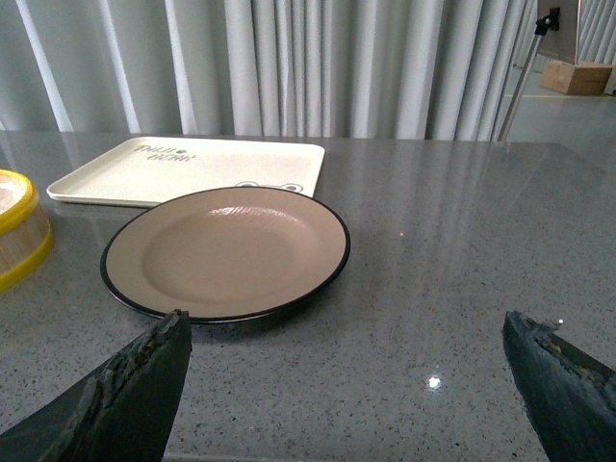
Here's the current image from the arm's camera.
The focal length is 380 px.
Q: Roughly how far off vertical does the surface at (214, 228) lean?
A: roughly 74°
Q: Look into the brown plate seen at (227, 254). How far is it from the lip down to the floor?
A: roughly 3.7 cm
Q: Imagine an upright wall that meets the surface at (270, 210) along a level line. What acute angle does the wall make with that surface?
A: roughly 49°
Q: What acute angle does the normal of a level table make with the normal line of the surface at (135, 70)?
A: roughly 88°
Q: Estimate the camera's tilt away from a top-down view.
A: roughly 60°
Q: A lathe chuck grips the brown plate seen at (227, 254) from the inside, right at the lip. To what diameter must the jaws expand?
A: roughly 20.5 cm
